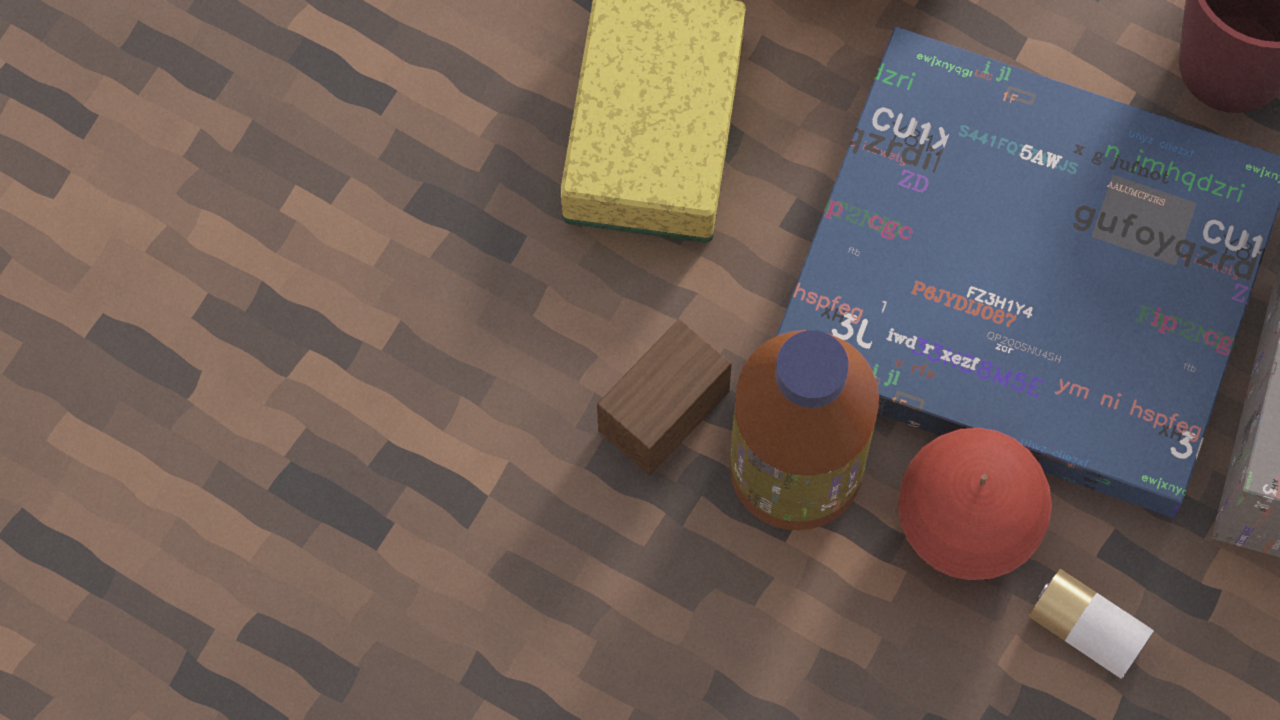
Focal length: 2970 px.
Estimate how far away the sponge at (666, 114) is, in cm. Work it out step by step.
Physical size ~ 7.3 cm
Opposite edges: (576, 100), (729, 124)
Size in the image = sqrt((729 - 576)**2 + (124 - 100)**2) = 155 px
Depth = focal length * physical size / size in the image = 2970 * 7.3 / 155 = 139.9 cm
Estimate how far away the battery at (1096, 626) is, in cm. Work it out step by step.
Physical size ~ 5.0 cm
Opposite edges: (1042, 591), (1138, 654)
Size in the image = sqrt((1138 - 1042)**2 + (654 - 591)**2) = 115 px
Depth = focal length * physical size / size in the image = 2970 * 5.0 / 115 = 129.1 cm
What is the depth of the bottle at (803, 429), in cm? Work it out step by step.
Physical size ~ 5.9 cm
Opposite edges: (734, 415), (869, 444)
Size in the image = sqrt((869 - 734)**2 + (444 - 415)**2) = 138 px
Depth = focal length * physical size / size in the image = 2970 * 5.9 / 138 = 127.0 cm
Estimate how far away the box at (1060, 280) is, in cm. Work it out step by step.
Physical size ~ 19.8 cm
Opposite edges: (827, 202), (1235, 339)
Size in the image = sqrt((1235 - 827)**2 + (339 - 202)**2) = 430 px
Depth = focal length * physical size / size in the image = 2970 * 19.8 / 430 = 136.8 cm
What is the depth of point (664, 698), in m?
1.339
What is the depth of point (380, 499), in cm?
137.0
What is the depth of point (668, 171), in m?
1.383
